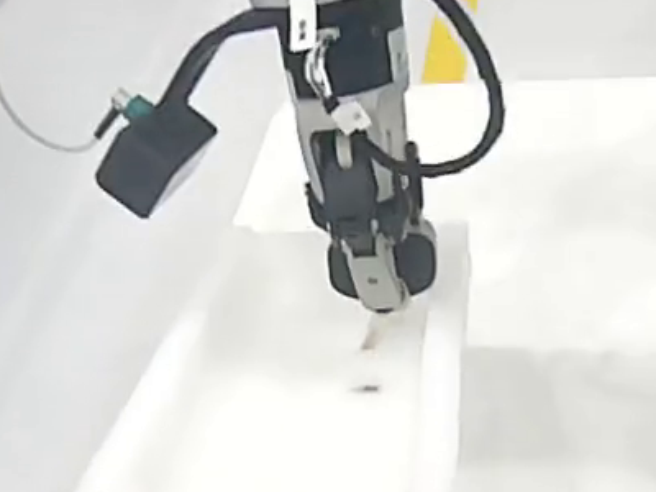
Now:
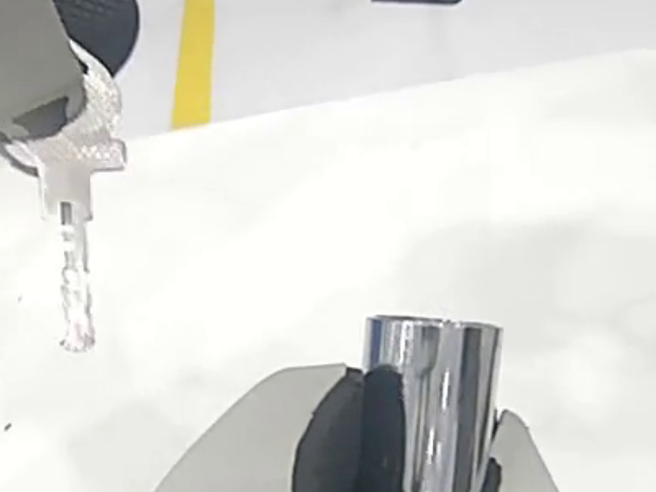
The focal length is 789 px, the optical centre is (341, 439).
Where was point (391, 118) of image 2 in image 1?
out of view
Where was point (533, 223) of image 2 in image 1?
out of view
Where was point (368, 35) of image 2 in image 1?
out of view
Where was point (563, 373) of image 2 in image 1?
out of view
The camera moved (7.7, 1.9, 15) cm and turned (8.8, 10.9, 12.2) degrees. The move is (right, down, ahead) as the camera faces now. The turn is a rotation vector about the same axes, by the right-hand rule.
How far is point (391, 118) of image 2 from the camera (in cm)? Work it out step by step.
Same point in image 1: out of view, so can't triangulate
Depth by eye ≈ 56.3 cm
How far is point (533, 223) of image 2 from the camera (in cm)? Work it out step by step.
Same point in image 1: out of view, so can't triangulate
Depth by eye ≈ 46.4 cm
